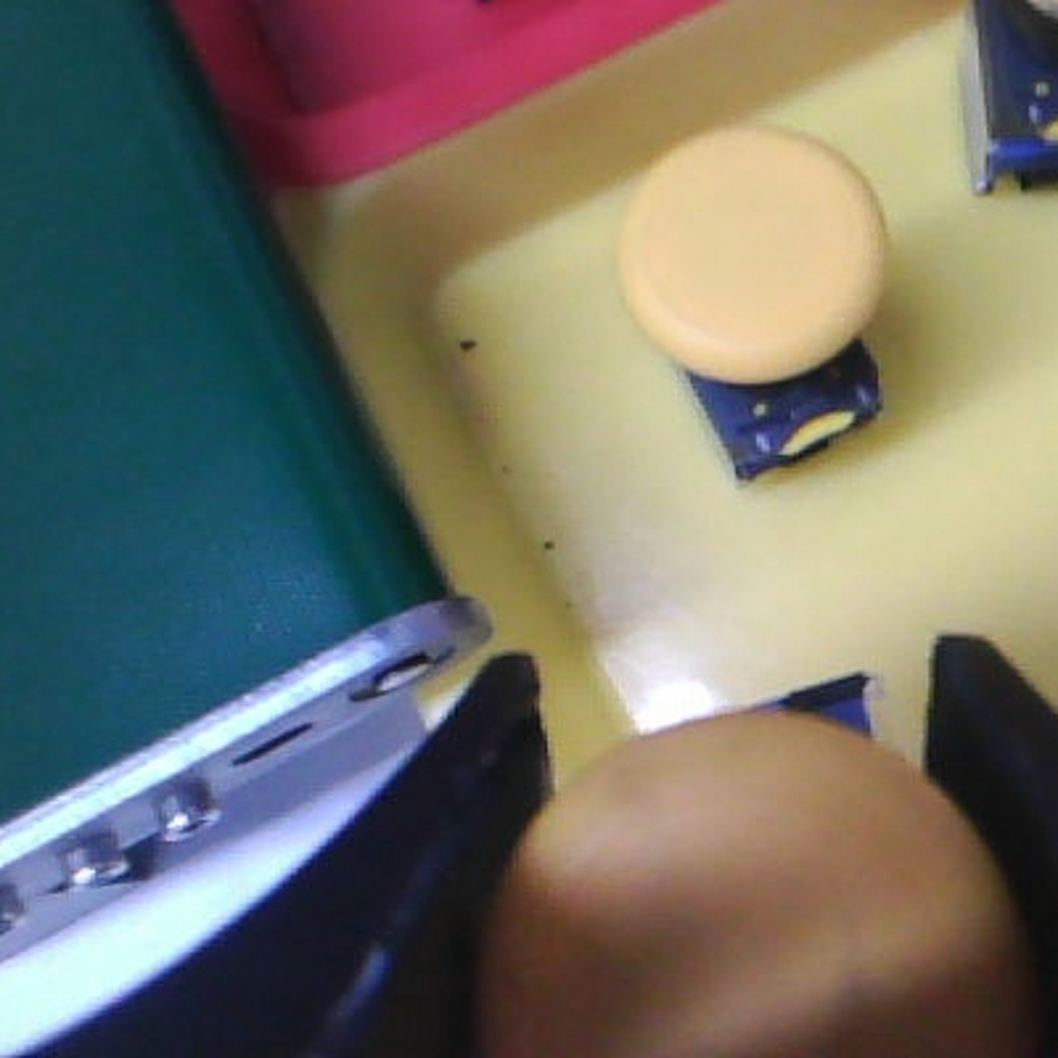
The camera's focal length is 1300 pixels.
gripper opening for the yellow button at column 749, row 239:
0.037 meters
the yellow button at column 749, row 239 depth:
0.180 meters
